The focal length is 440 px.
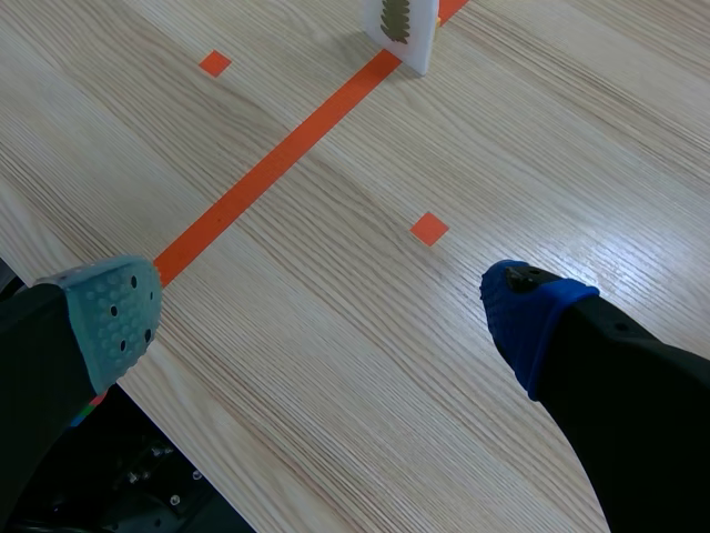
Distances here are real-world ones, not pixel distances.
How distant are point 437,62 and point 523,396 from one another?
0.867ft

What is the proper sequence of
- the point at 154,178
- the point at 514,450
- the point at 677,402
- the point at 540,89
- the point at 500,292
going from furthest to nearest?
the point at 540,89 > the point at 154,178 > the point at 514,450 > the point at 500,292 > the point at 677,402

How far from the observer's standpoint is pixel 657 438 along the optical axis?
0.07 meters

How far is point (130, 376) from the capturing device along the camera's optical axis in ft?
0.89

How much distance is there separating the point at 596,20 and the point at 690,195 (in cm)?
17.3

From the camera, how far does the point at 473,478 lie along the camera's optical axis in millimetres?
252

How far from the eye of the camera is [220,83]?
1.140 ft

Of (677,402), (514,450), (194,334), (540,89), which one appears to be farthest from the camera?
(540,89)

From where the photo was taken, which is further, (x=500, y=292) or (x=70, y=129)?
(x=70, y=129)

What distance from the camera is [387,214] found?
1.012 ft

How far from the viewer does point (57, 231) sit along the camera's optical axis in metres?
0.31

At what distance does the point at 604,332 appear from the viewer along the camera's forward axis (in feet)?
0.26

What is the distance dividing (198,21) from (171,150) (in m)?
0.13

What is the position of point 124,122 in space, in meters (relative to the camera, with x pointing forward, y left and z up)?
(0.336, 0.185, 0.110)

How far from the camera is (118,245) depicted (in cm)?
30.1

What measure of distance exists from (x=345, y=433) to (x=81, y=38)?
388mm

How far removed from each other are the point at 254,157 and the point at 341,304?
5.16 inches

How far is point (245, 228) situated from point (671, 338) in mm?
293

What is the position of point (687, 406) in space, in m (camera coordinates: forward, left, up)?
(0.062, -0.047, -0.021)

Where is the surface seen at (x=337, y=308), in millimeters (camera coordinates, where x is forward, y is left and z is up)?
(286, 16, -29)

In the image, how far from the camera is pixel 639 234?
0.993 ft

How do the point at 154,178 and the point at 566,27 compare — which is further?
the point at 566,27

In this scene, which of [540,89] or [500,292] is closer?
[500,292]
